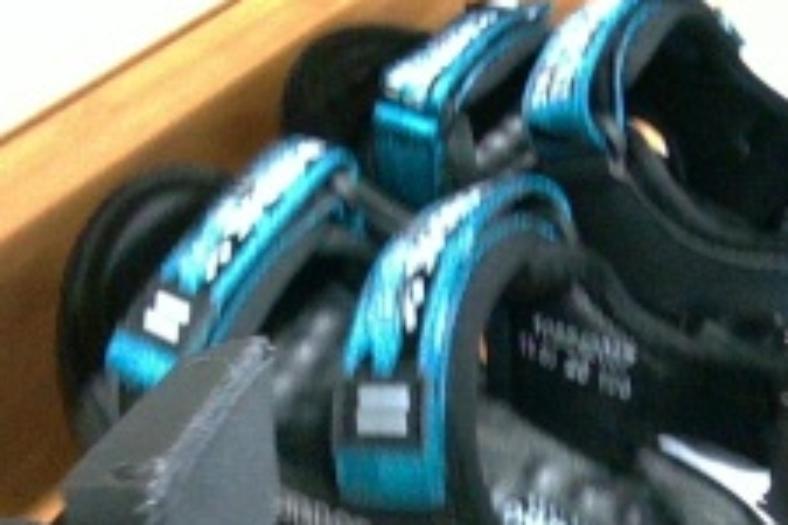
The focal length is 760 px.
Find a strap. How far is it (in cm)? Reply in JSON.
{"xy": [250, 243], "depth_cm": 16.1}
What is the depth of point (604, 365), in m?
0.171
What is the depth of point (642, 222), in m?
0.177
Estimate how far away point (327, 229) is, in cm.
17.3
